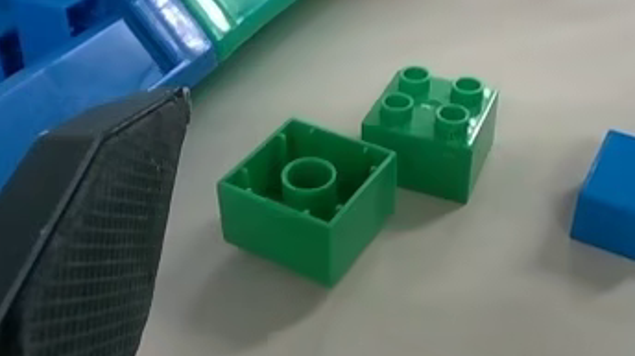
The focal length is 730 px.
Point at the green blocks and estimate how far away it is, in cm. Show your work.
Location: (307, 198)
Endpoints: (239, 166), (379, 227)
Size in the image = √((379 − 239)² + (227 − 166)²) = 153 px
True size ≈ 3.8 cm
Distance = focal length × true size / size in the image = 730 × 3.8 / 153 = 18.1 cm
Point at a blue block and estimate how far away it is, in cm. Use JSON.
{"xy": [628, 194], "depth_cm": 18.0}
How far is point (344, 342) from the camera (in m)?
0.160
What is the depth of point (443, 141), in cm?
19.6
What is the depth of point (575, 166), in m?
0.213
